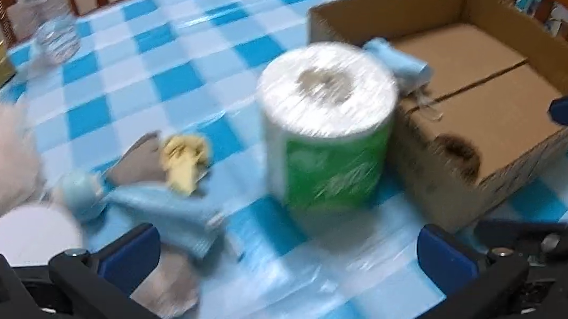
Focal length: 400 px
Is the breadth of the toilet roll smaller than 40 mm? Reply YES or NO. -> NO
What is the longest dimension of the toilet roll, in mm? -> 129
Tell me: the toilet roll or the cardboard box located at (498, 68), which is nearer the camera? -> toilet roll
